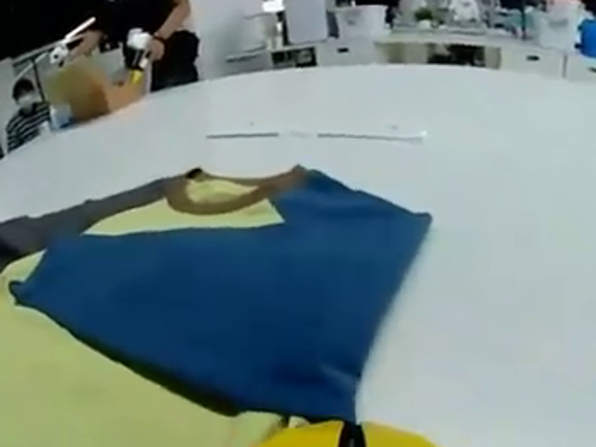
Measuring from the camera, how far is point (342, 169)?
0.316 m

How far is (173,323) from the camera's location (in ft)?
0.576

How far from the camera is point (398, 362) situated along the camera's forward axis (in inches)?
5.45

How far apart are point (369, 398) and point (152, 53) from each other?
1.311 m

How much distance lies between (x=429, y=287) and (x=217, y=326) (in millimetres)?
108

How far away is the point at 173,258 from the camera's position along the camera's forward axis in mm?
227

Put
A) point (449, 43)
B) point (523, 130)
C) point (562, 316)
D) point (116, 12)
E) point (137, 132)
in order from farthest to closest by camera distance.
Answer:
point (449, 43) → point (116, 12) → point (137, 132) → point (523, 130) → point (562, 316)

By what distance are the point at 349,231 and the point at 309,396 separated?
11.1 centimetres

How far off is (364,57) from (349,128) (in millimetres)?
1935

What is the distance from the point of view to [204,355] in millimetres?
154

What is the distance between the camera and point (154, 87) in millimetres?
1360

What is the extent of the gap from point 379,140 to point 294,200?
15.5 cm

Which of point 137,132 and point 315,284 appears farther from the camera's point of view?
point 137,132

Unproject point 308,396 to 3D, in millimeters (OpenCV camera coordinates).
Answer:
(3, 65, 126)

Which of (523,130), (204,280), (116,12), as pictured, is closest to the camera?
(204,280)

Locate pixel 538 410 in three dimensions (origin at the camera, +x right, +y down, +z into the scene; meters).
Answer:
(0.090, 0.071, 0.102)

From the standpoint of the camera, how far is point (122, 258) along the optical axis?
24.1cm

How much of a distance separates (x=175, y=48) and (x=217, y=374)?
5.033 ft

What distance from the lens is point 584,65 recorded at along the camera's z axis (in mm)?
1445

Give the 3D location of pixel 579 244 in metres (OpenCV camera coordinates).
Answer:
(0.174, 0.010, 0.176)

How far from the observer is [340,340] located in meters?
0.144

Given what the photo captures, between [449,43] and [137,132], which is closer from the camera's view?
[137,132]

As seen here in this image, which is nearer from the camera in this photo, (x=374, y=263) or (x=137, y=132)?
(x=374, y=263)
